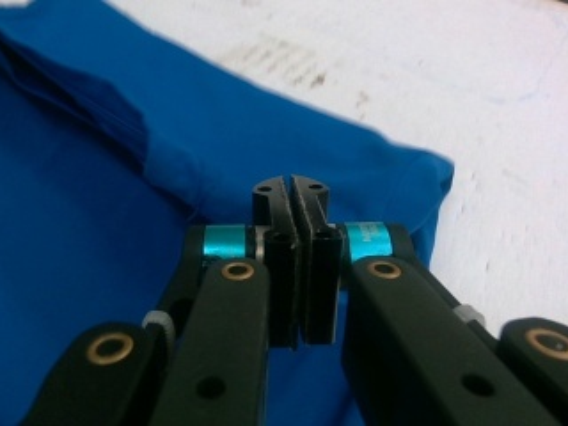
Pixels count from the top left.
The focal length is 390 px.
What's the depth to the spot at pixel (284, 288)? Roughly is fine. About 86 millimeters from the camera.
In this picture, how far from the camera is the spot at pixel (114, 18)? Roughly is fine. Depth: 260 millimeters.
How far are the spot at pixel (43, 126) and the spot at pixel (318, 165) from each other? Roughly is fine. Just about 150 millimeters.
Depth reading at the spot at pixel (43, 126)? Roughly is fine. Maybe 199 millimeters.
Can you tell how far the spot at pixel (18, 63) is from the camera? Roughly is fine. Roughly 210 millimeters.
